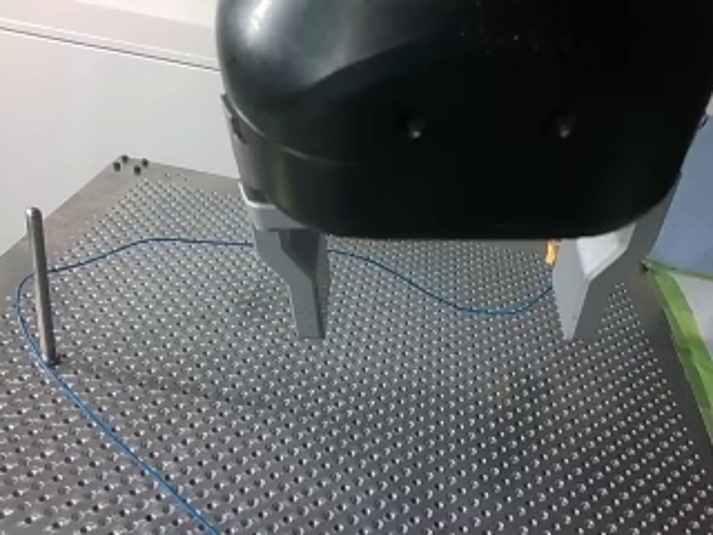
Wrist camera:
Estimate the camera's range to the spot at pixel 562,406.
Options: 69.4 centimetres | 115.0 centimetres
69.4 centimetres
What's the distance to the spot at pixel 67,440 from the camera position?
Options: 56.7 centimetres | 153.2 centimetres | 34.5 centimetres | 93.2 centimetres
56.7 centimetres
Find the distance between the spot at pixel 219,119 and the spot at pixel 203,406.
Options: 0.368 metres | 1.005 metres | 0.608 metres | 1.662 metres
1.005 metres
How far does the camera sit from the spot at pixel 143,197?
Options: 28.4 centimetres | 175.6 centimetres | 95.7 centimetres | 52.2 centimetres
95.7 centimetres
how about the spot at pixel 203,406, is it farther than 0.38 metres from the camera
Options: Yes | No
Yes
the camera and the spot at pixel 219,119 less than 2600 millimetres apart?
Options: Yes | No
Yes
